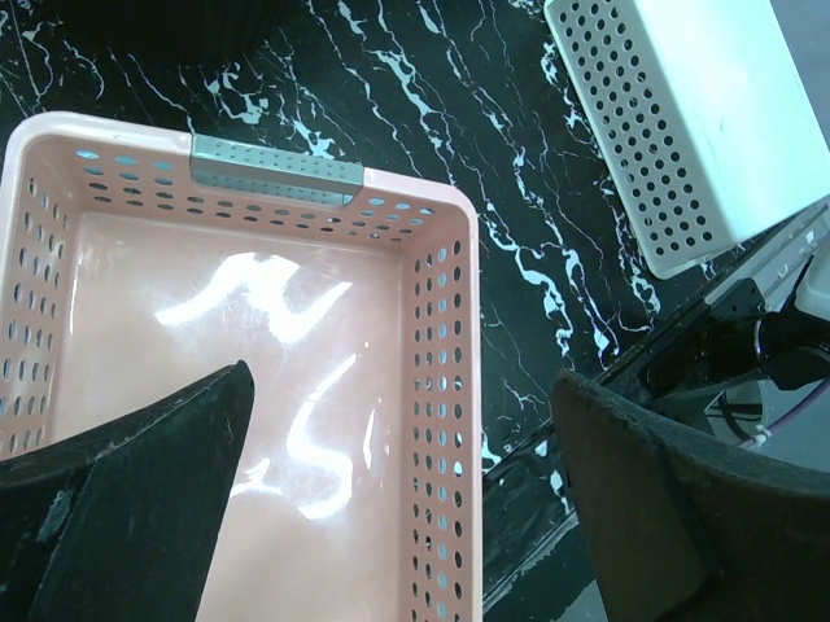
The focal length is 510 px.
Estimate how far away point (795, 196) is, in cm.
45.6
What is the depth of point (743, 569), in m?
0.06
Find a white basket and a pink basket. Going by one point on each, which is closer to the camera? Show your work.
White basket: at (698, 109), depth ≈ 41.7 cm
Pink basket: at (148, 275), depth ≈ 28.3 cm
Comparison: 28.3 < 41.7
Answer: pink basket
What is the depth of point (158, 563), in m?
0.10
